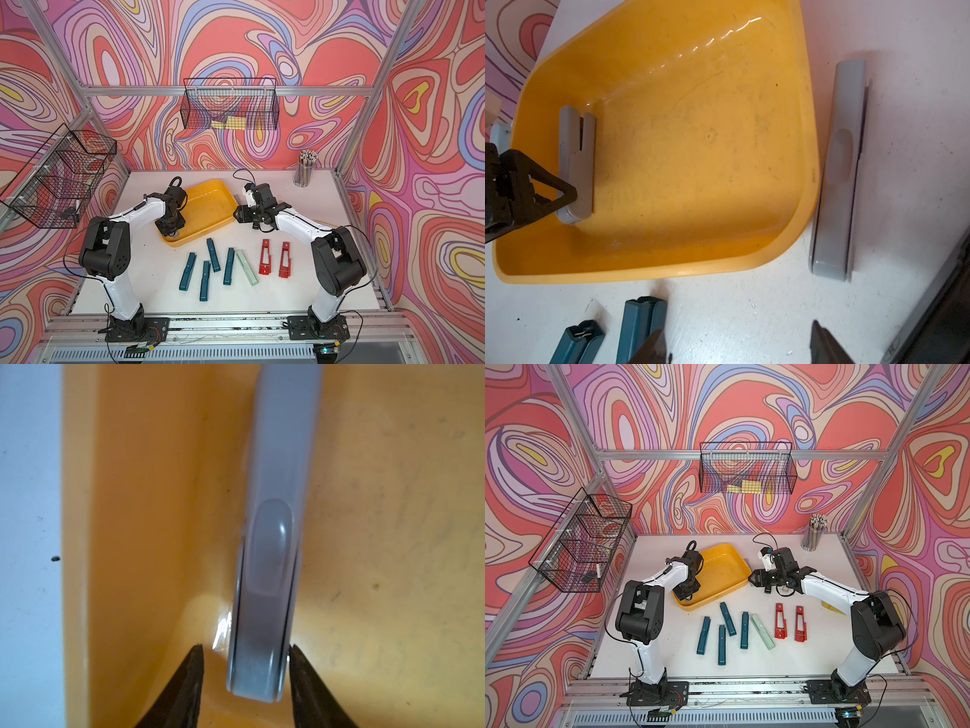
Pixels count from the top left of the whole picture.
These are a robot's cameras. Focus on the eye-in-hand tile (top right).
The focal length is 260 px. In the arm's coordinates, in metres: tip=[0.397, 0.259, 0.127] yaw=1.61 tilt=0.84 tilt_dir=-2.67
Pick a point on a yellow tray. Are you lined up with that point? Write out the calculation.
Yellow tray: at (784, 107)
Going straight down, the gripper lands at: (808, 310)
Error right in the picture ≈ -0.011 m
Error up in the picture ≈ 0.161 m
Picture right, in the arm's axes = (cos(yaw), sin(yaw)) = (cos(1.61), sin(1.61)) = (-0.039, 0.999)
Picture up, in the arm's axes = (-sin(yaw), cos(yaw)) = (-0.999, -0.039)
Move = error right × picture right + error up × picture up = -0.011 × (-0.039, 0.999) + 0.161 × (-0.999, -0.039) = (-0.160, -0.017) m
Target = tip + move = (0.397, 0.259) + (-0.160, -0.017) = (0.237, 0.242) m
Length of the move = √((-0.160)² + (-0.017)²) = 0.161 m
Lined up (within 0.02 m)? 0.161 ≥ 0.02, so no
